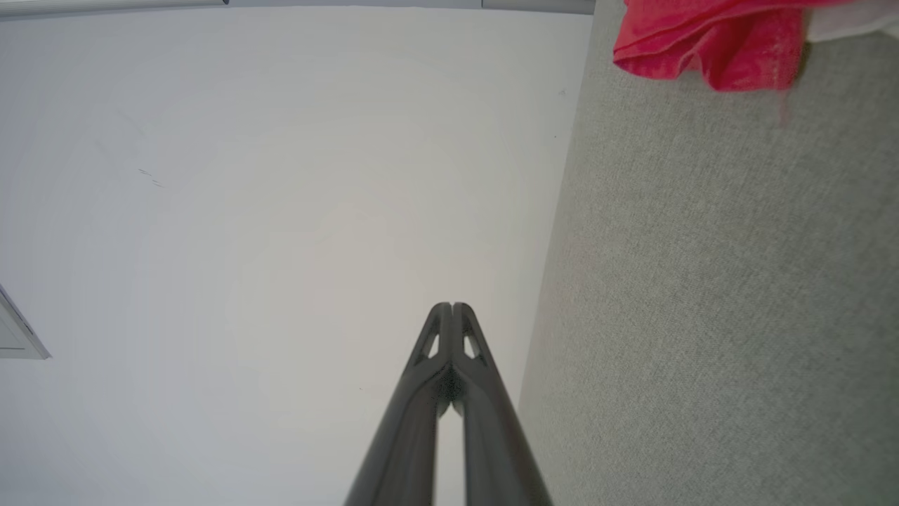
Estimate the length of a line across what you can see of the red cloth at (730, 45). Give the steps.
Actual size ≈ 7.6 cm
Edges: (615, 45), (802, 45)
Apparent size = 802 - 615 = 187 px
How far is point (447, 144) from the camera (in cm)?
55.8
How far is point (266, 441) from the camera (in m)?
0.86
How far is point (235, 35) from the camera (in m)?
0.46
